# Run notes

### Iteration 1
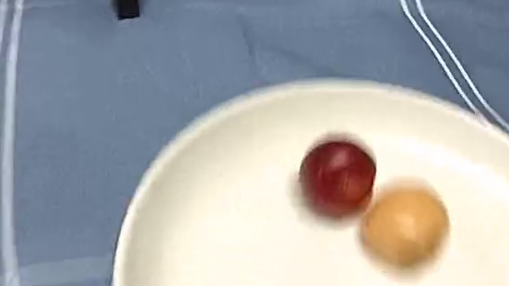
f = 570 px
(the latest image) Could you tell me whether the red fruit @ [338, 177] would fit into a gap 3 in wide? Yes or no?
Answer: Yes.

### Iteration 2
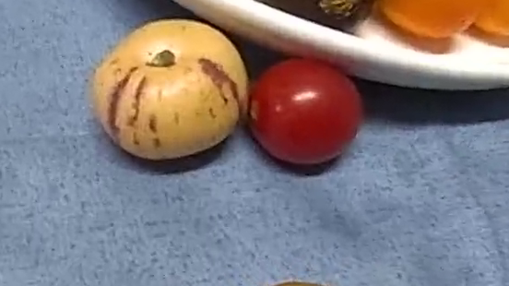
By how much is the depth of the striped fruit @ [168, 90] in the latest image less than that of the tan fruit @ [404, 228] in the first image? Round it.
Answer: 5 in.
